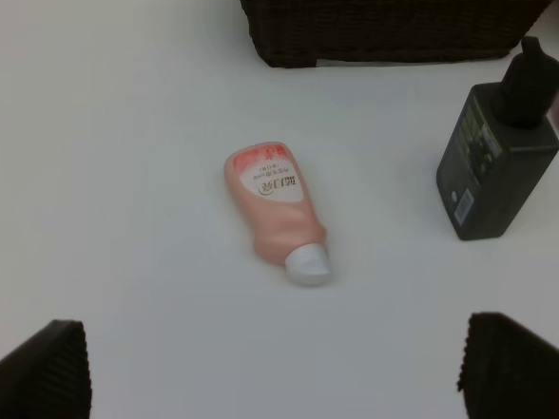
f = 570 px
- Determine where the white label lies with respect to the gripper's fingertips, reporting x, y, z in mm with camera axes x right, y down, z forward.
= (6, -40, 290)
- Give the dark green rectangular pump bottle's location relative to the fingertip point as (x, y, z) in mm; axes follow the camera with x right, y down, z forward.
= (141, -49, 232)
